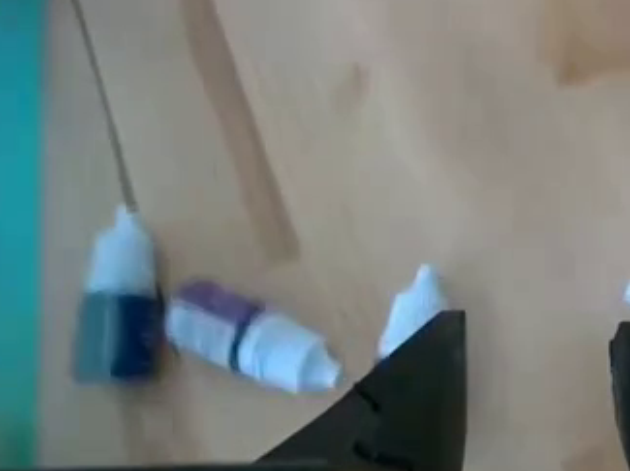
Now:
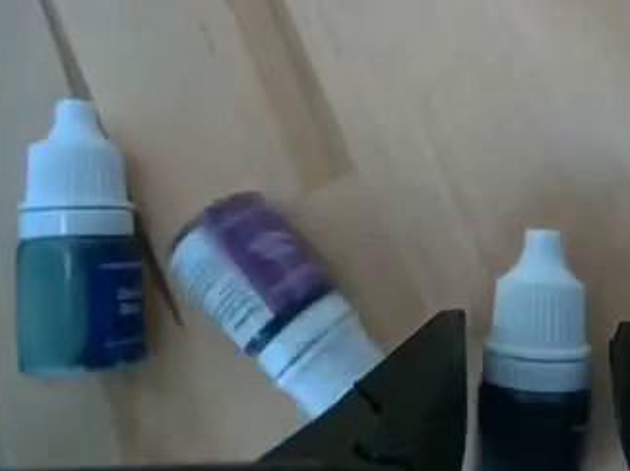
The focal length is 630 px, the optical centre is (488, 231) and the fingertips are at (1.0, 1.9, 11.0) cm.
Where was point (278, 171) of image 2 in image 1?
[252, 254]
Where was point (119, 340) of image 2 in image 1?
[137, 362]
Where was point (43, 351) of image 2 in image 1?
[86, 368]
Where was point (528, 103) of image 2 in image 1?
[412, 212]
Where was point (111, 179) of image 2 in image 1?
[145, 259]
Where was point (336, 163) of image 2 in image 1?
[290, 251]
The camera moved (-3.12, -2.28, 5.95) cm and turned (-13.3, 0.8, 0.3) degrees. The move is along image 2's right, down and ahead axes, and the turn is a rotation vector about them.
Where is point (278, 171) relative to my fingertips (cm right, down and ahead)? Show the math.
In image 1: (252, 254)
Lens distortion: small
Without the rotation = (252, 254) rotated by (13.3, -0.8, -0.3) degrees = (237, 107)
Disparity in y = 107 - 171 = -64 px
Pixels from centre = 107 - 231 = -124 px
Depth = (focal length * move down - pixels from centre * move ahead) / disparity = (630 * (-2.28) - (-124) * 5.95) / (-64) = (-1436.4 - (-737.8)) / (-64) = -698.6 / (-64) = 10.9 cm
Right of the camera = (x - centre x) * depth / focal length = (278 - 488) * 10.9 / 630 = -3.6 cm
Down from the camera = (y - centre y) * depth / focal length = (171 - 231) * 10.9 / 630 = -1.0 cm
From the fingertips = (right, down, depth) - fingertips = (-3.6, -1.0, 10.9) - (1.0, 1.9, 11.0) = (-4.6, -2.9, -0.1) cm
Between the fingers? no
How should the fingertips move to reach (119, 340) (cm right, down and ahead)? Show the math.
In image 1: (137, 362)
Lens distortion: small
Without the rotation = (137, 362) rotated by (13.3, -0.8, -0.3) degrees = (133, 216)
Disparity in y = 216 - 340 = -124 px
Pixels from centre = 216 - 231 = -15 px
Depth = (focal length * move down - pixels from centre * move ahead) / disparity = (630 * (-2.28) - (-15) * 5.95) / (-124) = (-1436.4 - (-89.25)) / (-124) = -1347.15 / (-124) = 10.9 cm
Right of the camera = (x - centre x) * depth / focal length = (119 - 488) * 10.9 / 630 = -6.4 cm
Down from the camera = (y - centre y) * depth / focal length = (340 - 231) * 10.9 / 630 = 1.9 cm
From the fingertips = (right, down, depth) - fingertips = (-6.4, 1.9, 10.9) - (1.0, 1.9, 11.0) = (-7.4, 0.0, -0.1) cm
Between the fingers? no
